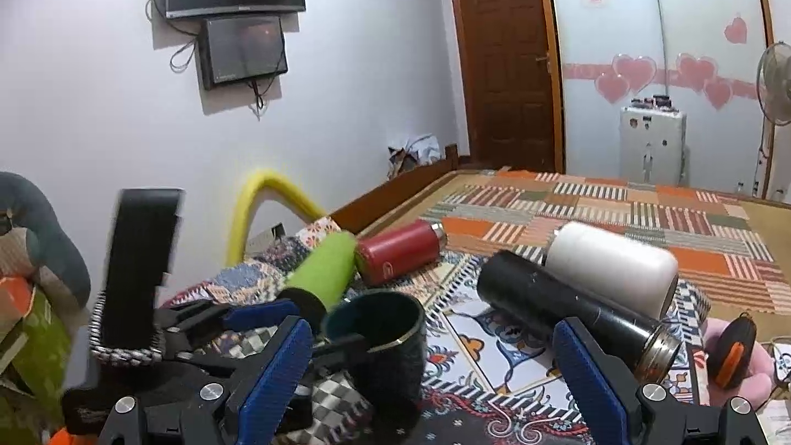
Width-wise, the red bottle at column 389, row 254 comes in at 0.060m.
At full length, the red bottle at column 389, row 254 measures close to 0.129m.
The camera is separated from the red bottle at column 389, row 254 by 0.431m.
